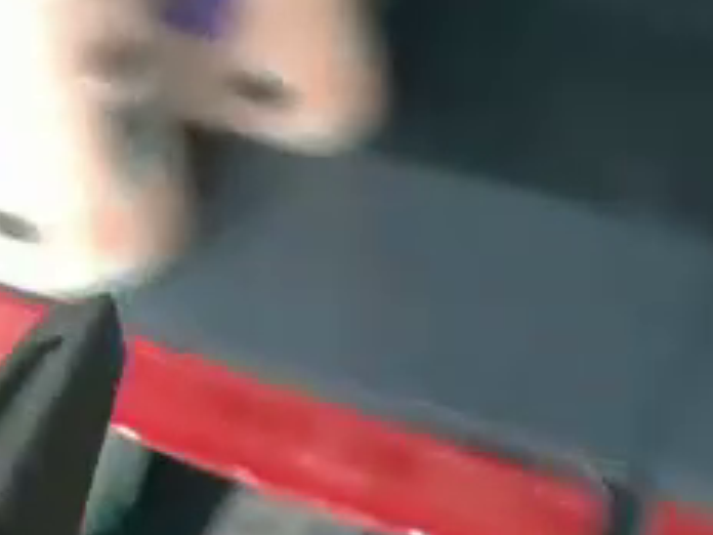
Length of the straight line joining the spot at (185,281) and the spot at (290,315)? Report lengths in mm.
47

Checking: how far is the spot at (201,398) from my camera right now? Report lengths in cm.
34.7

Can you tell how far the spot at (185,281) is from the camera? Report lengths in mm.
381

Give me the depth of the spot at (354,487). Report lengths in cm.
32.3

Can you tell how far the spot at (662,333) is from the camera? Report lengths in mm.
339

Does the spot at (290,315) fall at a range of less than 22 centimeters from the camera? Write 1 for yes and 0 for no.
0

